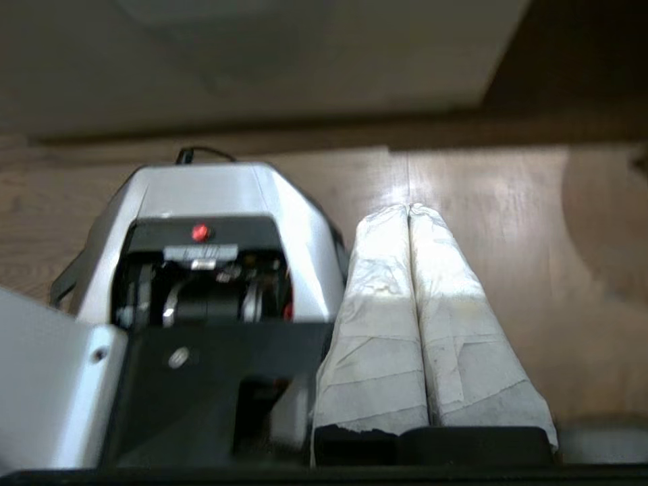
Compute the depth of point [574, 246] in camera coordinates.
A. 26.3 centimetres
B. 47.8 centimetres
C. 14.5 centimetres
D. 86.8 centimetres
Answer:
D
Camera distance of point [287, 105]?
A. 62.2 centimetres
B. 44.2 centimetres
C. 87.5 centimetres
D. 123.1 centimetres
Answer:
C
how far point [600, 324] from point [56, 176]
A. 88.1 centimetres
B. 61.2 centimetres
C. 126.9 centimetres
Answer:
C
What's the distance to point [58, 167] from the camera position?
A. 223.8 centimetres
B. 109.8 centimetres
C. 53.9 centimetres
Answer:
B
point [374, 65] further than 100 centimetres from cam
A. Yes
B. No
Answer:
B
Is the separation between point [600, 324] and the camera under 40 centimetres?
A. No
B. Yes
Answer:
A
